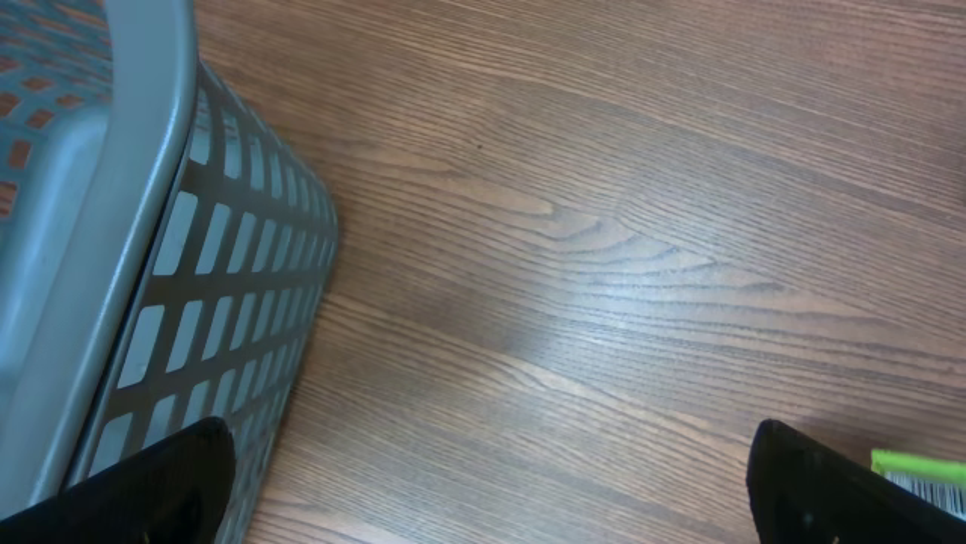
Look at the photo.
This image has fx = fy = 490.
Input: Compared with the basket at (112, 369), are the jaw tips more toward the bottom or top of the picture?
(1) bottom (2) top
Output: (1)
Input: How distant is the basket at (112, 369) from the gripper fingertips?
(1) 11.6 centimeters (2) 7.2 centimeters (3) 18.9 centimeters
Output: (1)
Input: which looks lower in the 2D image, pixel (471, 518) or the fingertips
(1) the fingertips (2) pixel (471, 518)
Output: (2)
